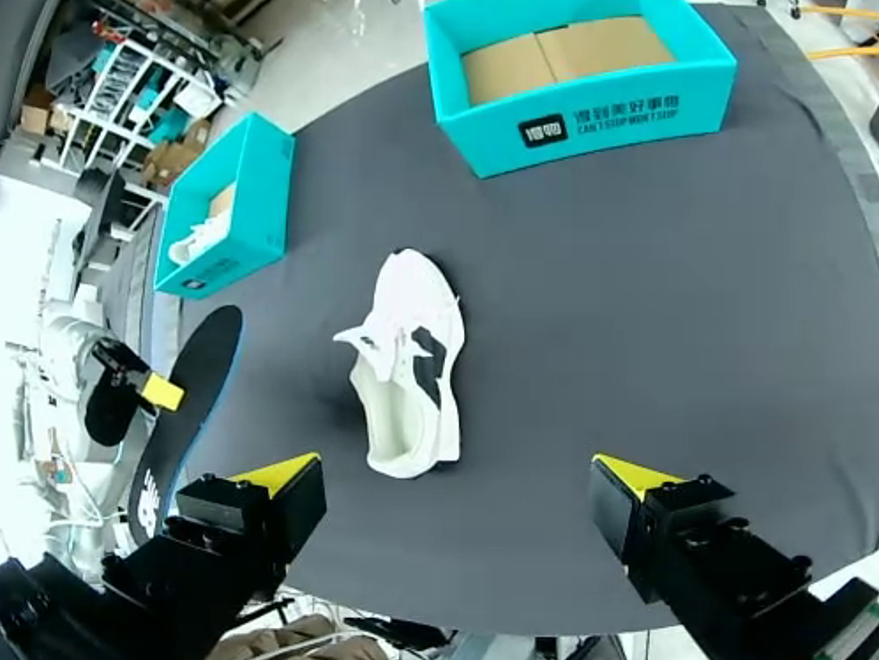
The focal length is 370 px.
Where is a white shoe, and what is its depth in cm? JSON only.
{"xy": [408, 341], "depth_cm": 42.0}
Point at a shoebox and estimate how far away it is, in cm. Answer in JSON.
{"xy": [565, 60], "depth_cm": 47.2}
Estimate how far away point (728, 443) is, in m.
0.334
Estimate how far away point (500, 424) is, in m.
0.448
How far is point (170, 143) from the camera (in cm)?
252.7
